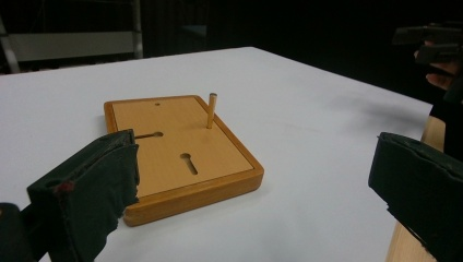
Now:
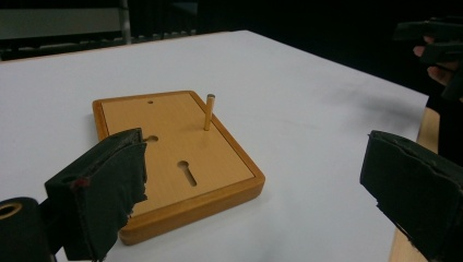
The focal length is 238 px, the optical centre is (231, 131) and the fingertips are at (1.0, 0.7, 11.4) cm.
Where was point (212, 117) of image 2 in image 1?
[214, 116]
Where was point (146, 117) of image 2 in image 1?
[153, 116]
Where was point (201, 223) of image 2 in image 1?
[201, 210]
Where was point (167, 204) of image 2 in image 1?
[169, 189]
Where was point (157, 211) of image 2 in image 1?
[159, 194]
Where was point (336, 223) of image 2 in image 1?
[335, 216]
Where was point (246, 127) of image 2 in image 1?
[247, 128]
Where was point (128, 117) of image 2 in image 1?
[136, 116]
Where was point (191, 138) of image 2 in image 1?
[194, 134]
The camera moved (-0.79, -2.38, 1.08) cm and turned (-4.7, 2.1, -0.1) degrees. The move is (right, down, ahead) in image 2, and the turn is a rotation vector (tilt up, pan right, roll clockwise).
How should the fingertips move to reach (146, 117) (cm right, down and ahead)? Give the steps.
Match in image 1: (153, 116)
Lens distortion: small
With the camera's turn undone = (153, 116) rotated by (4.7, -2.1, 0.1) degrees = (143, 96)
Disparity in y = 96 - 117 = -21 px
Pixels from centre = 96 - 131 = -35 px
Depth = (focal length * move down - pixels from centre * move ahead) / disparity = (238 * (-2.38) - (-35) * 1.08) / (-21) = (-566.44 - (-37.8)) / (-21) = -528.64 / (-21) = 25.2 cm
Right of the camera = (x - centre x) * depth / focal length = (146 - 231) * 25.2 / 238 = -9.0 cm
Down from the camera = (y - centre y) * depth / focal length = (117 - 131) * 25.2 / 238 = -1.5 cm
Offset = (right, down, depth) - fingertips = (-9.0, -1.5, 25.2) - (1.0, 0.7, 11.4) = (-10.0, -2.2, 13.8) cm
Between the fingers? no
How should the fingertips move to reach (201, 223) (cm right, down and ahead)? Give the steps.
Match in image 1: (201, 210)
Lens distortion: small
With the camera's turn undone = (201, 210) rotated by (4.7, -2.1, 0.1) degrees = (193, 189)
Disparity in y = 189 - 223 = -34 px
Pixels from centre = 189 - 131 = 58 px
Depth = (focal length * move down - pixels from centre * move ahead) / disparity = (238 * (-2.38) - 58 * 1.08) / (-34) = (-566.44 - 62.64) / (-34) = -629.08 / (-34) = 18.5 cm
Right of the camera = (x - centre x) * depth / focal length = (201 - 231) * 18.5 / 238 = -2.3 cm
Down from the camera = (y - centre y) * depth / focal length = (223 - 131) * 18.5 / 238 = 7.2 cm
Offset = (right, down, depth) - fingertips = (-2.3, 7.2, 18.5) - (1.0, 0.7, 11.4) = (-3.3, 6.5, 7.1) cm
Between the fingers? no
